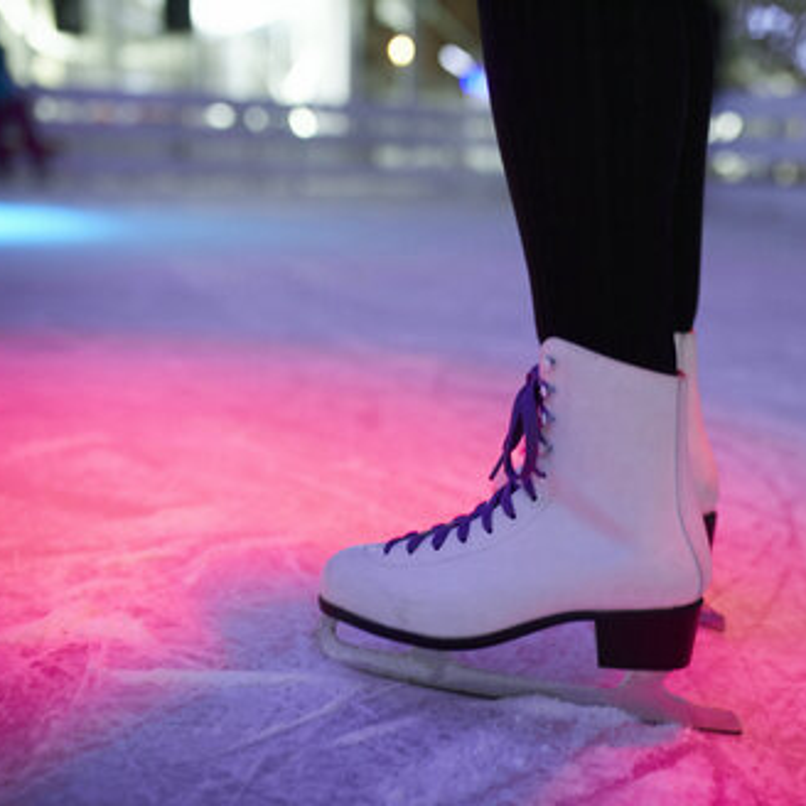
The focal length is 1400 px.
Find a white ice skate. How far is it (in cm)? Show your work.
Position in the image: (551, 551)
Opposite edges: (364, 669), (684, 453)
Size in pixels = √((684 - 364)² + (669 - 453)²) = 386 px
Actual size ≈ 25.8 cm
Depth = focal length × actual size / size in pixels = 1400 × 25.8 / 386 = 93.6 cm
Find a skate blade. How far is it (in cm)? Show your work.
Position in the image: (497, 686)
Opposite edges: (325, 652), (738, 721)
Size in pixels = √((738 - 325)² + (721 - 652)²) = 419 px
Actual size ≈ 28.6 cm
Depth = focal length × actual size / size in pixels = 1400 × 28.6 / 419 = 95.6 cm
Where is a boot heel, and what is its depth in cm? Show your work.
Position in the image: (647, 637)
Opposite edges: (598, 645), (696, 630)
Size in pixels = √((696 - 598)² + (645 - 630)²) = 99 px
Actual size ≈ 6.6 cm
Depth = focal length × actual size / size in pixels = 1400 × 6.6 / 99 = 93.3 cm
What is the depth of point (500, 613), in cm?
94.8
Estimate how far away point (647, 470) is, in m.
0.927
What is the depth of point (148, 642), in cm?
101.6
